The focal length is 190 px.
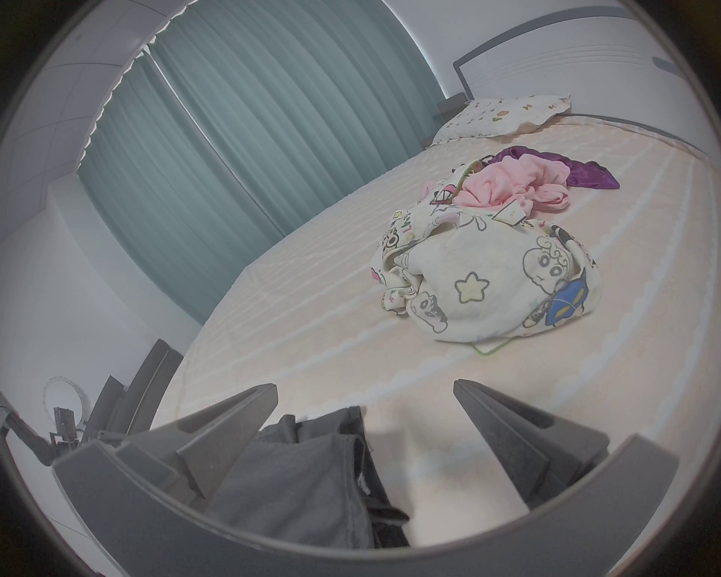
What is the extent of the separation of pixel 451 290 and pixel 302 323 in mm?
271

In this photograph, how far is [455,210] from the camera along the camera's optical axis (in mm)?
146

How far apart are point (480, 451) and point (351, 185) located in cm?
157.4

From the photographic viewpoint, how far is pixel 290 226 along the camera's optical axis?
1500 millimetres

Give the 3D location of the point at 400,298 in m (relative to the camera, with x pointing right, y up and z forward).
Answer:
(0.041, -0.010, 0.199)

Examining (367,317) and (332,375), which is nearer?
(332,375)

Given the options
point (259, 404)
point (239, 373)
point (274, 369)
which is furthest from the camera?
point (239, 373)

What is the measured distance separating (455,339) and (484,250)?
0.07 meters

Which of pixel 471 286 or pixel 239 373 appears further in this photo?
pixel 239 373

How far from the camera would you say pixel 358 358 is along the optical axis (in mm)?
220

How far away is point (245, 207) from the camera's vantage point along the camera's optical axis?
4.481 ft

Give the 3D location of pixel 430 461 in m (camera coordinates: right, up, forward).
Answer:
(0.051, -0.127, 0.110)

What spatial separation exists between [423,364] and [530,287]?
0.370 ft

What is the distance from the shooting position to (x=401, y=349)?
0.20 meters

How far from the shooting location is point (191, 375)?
47.1cm

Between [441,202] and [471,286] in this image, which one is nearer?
[471,286]

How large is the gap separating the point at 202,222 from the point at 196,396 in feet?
5.36

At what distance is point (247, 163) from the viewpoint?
1.18 meters

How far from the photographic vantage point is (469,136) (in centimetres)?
65.5

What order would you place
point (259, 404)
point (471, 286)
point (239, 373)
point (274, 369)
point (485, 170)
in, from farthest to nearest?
point (239, 373), point (274, 369), point (485, 170), point (471, 286), point (259, 404)

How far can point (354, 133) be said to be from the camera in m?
1.17

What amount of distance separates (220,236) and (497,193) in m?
1.94

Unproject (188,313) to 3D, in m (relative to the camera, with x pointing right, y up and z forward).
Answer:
(-2.049, -0.289, 1.846)
